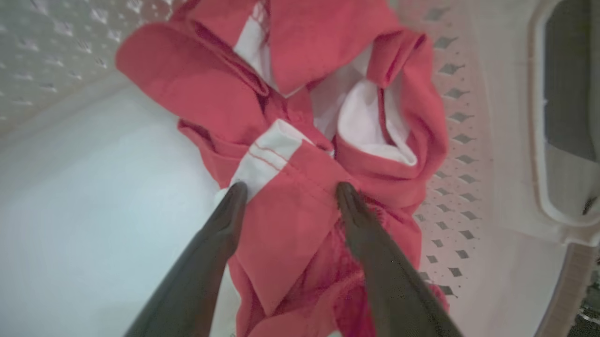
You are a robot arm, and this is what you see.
The spot at (x=45, y=254) is at a depth of 12.4 centimetres.
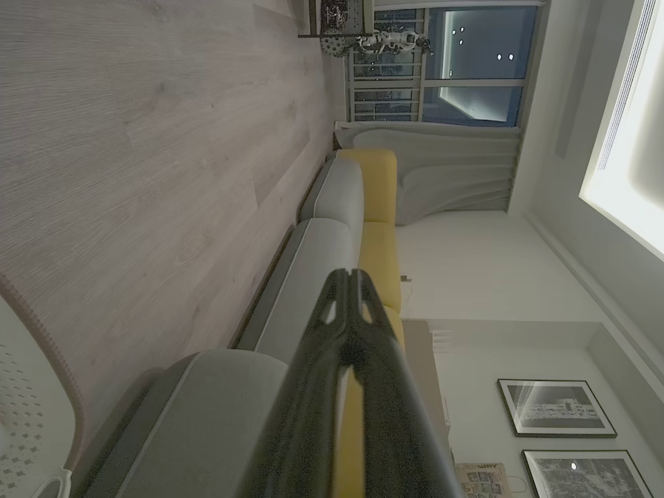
The spot at (x=622, y=353) is at a depth of 219.4 centimetres.
